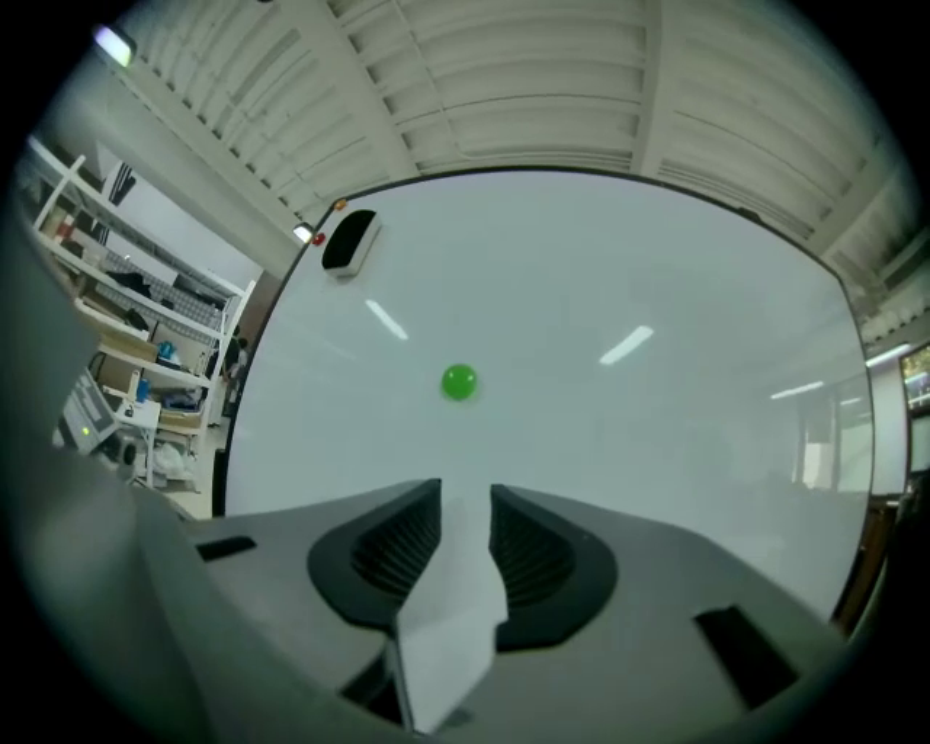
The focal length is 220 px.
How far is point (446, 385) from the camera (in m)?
0.196
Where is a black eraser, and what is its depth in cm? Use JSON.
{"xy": [350, 240], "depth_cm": 26.7}
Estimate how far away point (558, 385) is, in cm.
17.9
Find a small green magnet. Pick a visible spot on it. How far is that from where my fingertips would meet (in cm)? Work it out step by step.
Where the fingertips would meet: at (450, 473), depth ≈ 10.7 cm
Small green magnet: at (459, 382), depth ≈ 19.4 cm
Forward = object depth - fingertip depth = 19.4 - 10.7 = 8.7 cm
Right of the fingertips ≈ 0.3 cm
Down from the fingertips ≈ -4.2 cm
Straight-line distance = sqrt(forward^2 + right^2 + down^2) = sqrt(8.7^2 + 0.3^2 + (-4.2)^2) = 9.7 cm
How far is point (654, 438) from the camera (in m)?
0.147
